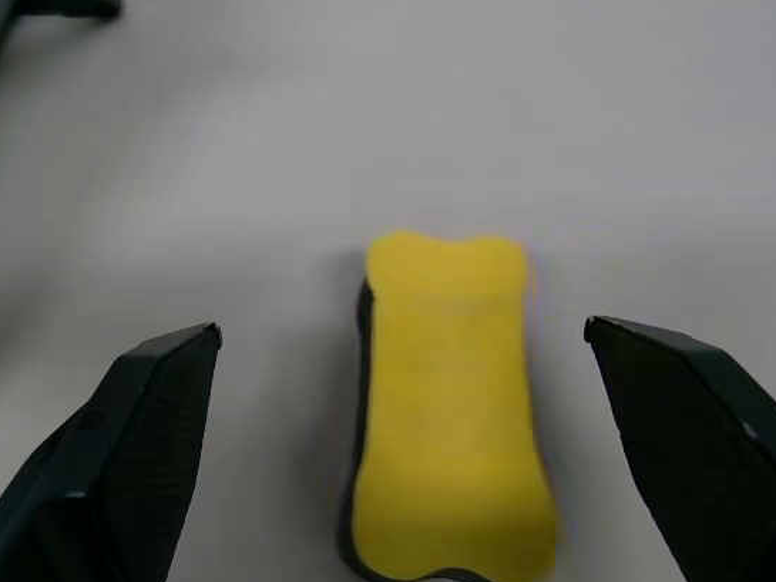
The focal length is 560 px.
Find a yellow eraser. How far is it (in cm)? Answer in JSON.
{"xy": [450, 500], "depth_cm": 10.3}
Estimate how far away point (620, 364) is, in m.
0.093
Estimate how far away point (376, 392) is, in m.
0.115
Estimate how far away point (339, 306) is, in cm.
13.9
